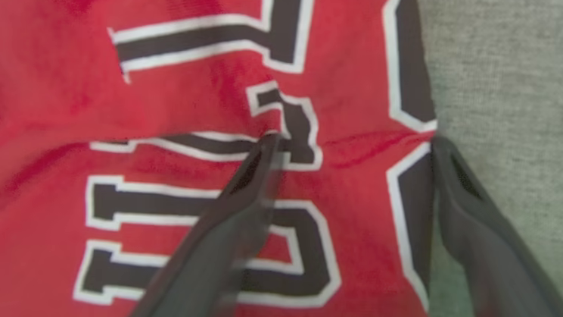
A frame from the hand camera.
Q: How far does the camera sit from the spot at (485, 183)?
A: 0.083 meters
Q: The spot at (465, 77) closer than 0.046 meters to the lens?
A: no
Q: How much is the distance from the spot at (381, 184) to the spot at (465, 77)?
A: 0.033 meters
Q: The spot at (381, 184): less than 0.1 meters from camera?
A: yes
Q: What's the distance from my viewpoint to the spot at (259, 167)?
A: 0.092 meters
